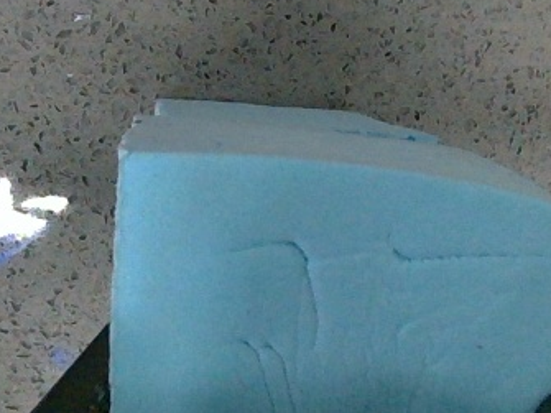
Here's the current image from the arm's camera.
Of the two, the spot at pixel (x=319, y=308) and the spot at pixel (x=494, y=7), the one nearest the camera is the spot at pixel (x=319, y=308).
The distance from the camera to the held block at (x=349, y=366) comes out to 72 millimetres.
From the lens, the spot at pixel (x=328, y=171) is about 68 millimetres away.
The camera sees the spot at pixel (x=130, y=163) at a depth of 65 millimetres.
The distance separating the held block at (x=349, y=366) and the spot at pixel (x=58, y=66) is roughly 135 millimetres.
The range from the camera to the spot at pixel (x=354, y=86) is 193 millimetres.
